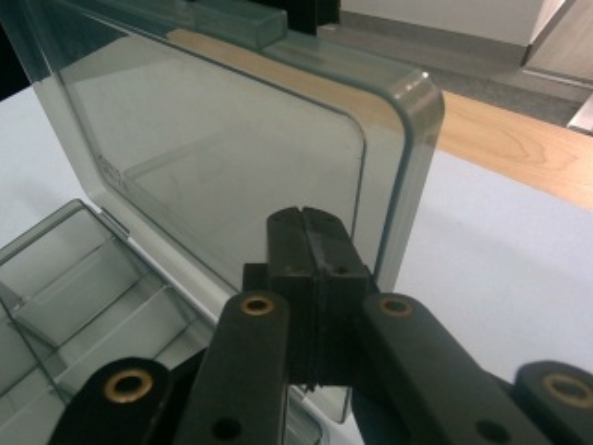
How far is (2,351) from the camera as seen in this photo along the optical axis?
0.191 meters

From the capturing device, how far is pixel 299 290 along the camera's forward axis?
7.8cm

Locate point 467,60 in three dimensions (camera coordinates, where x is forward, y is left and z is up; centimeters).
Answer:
(153.2, -62.9, 59.9)

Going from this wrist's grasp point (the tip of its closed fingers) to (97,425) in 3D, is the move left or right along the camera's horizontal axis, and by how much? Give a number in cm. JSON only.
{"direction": "left", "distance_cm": 2.4}

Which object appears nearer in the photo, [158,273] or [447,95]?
[158,273]

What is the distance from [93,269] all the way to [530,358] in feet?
0.742

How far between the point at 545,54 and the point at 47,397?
5.910 feet

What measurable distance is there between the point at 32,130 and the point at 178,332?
0.282 meters

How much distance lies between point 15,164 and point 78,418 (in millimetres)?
368

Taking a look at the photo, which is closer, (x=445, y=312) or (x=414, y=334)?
(x=414, y=334)

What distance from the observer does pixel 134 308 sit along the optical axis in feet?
0.764

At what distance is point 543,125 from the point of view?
0.342 m

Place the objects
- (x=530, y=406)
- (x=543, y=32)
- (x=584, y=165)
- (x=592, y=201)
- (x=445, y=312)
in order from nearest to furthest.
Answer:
(x=530, y=406) → (x=445, y=312) → (x=592, y=201) → (x=584, y=165) → (x=543, y=32)

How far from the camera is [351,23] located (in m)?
1.759

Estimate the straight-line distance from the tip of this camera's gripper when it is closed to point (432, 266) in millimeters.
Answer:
149

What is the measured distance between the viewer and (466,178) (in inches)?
11.03

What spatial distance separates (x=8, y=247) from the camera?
21.8 centimetres

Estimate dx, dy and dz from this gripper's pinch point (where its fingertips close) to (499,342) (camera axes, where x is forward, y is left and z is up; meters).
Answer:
(0.095, -0.100, -0.053)

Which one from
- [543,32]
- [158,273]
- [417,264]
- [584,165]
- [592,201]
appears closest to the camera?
[158,273]

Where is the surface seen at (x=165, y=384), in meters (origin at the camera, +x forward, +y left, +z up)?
(0.055, 0.018, -0.023)

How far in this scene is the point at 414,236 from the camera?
252mm

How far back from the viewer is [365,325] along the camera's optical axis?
0.069 meters

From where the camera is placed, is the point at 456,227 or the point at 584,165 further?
the point at 584,165

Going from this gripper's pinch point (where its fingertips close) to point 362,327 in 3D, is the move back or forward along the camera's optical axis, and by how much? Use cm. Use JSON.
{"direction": "back", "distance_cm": 4.2}

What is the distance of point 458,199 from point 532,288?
2.77 inches

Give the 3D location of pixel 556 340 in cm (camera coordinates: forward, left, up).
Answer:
(20.6, -12.7, -5.8)

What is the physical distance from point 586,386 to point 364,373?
32mm
